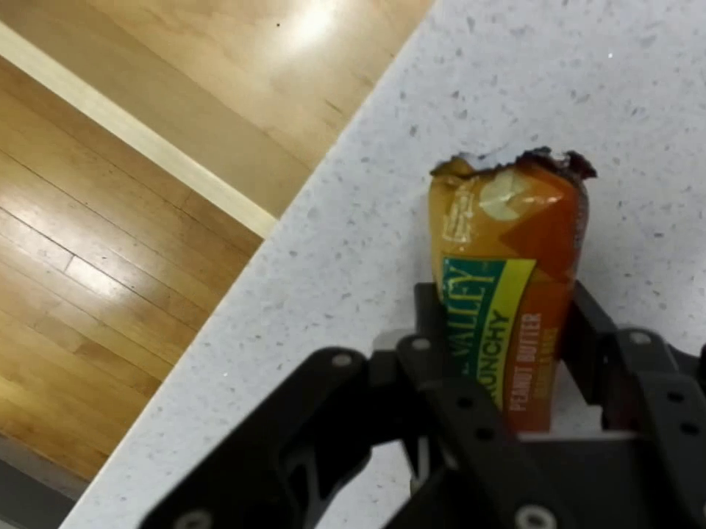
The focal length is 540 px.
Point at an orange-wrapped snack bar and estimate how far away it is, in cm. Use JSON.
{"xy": [509, 210], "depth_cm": 13.4}
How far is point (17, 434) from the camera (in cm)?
136.3
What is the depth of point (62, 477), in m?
1.410
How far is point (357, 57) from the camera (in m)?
0.304
